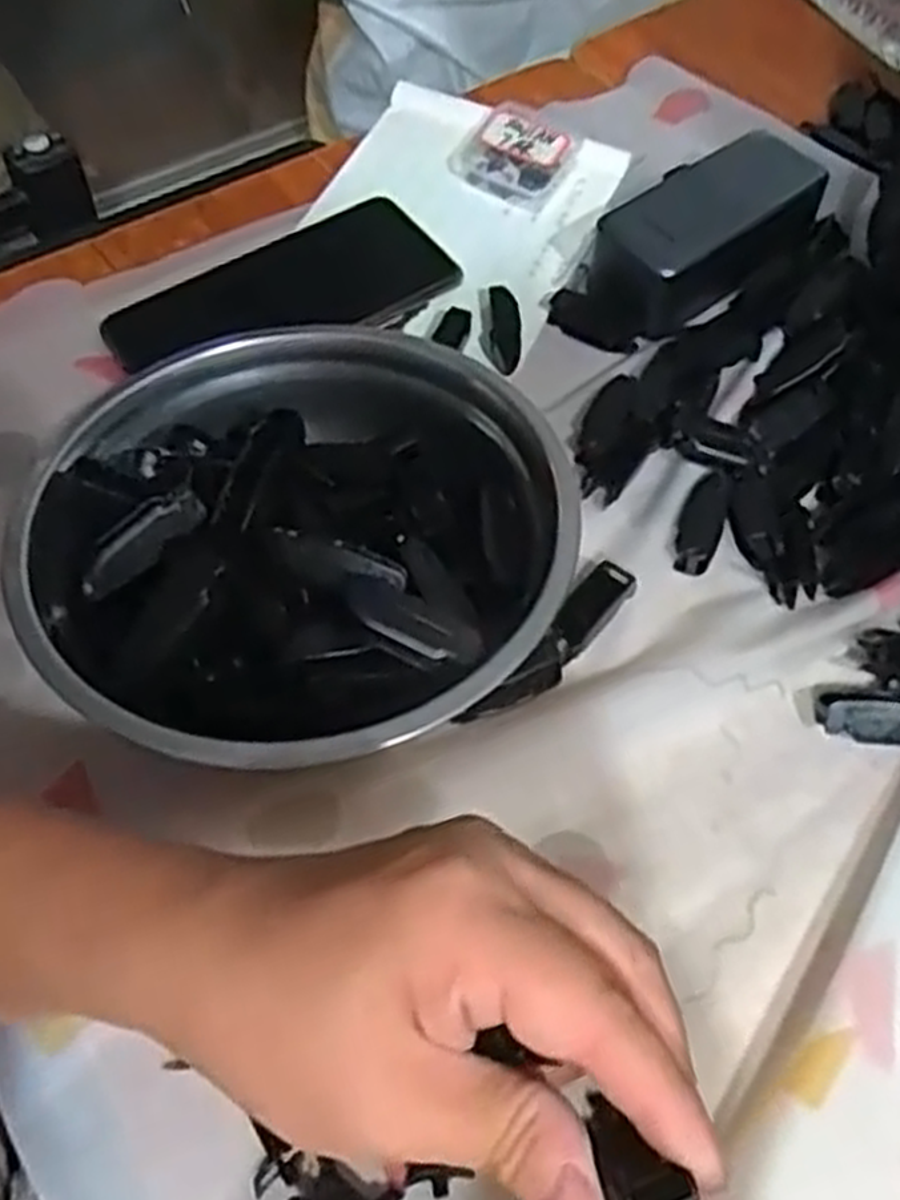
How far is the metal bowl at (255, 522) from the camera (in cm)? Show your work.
Opposite edges: (2, 547), (581, 547)
True size ≈ 22.9 cm
Apparent size = 581 - 2 = 579 px
Focal length ≈ 1050 px
Depth = focal length · true size / apparent size = 1050 · 22.9 / 579 = 41.5 cm
